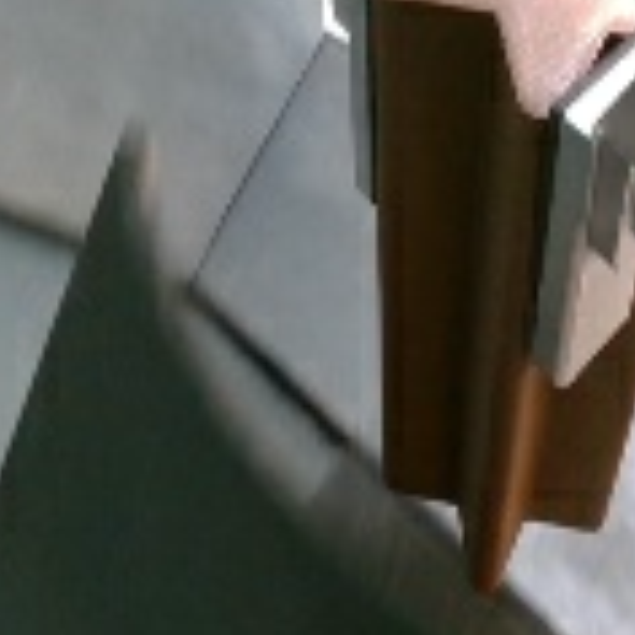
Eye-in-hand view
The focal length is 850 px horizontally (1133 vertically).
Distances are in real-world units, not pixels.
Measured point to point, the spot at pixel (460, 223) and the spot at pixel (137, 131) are 33.8 centimetres apart.
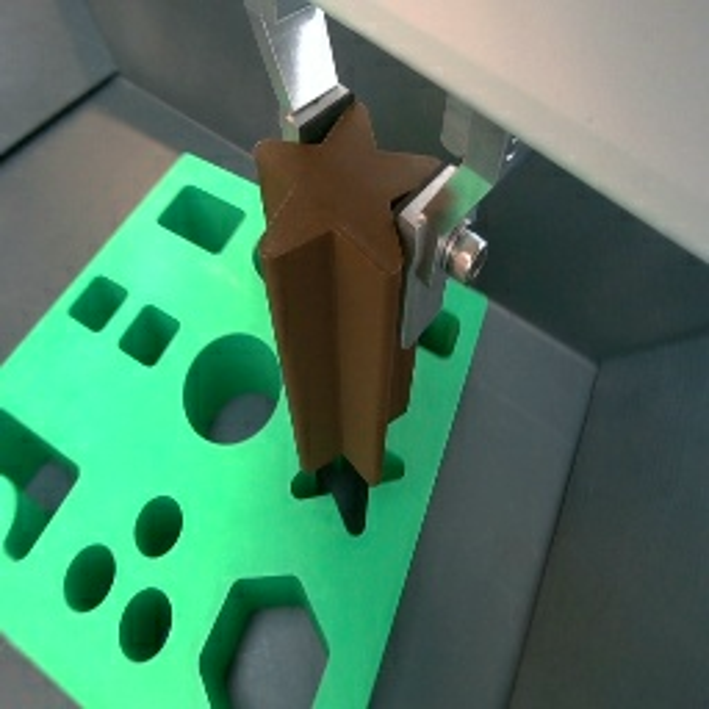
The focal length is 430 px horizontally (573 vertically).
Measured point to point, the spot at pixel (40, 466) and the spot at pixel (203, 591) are 14.7 centimetres apart.
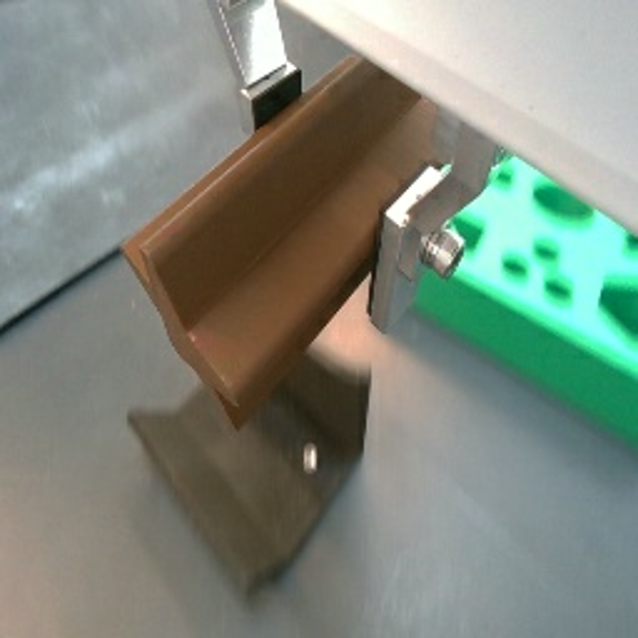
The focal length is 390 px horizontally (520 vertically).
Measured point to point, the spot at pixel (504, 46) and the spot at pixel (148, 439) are 24.4 centimetres apart.
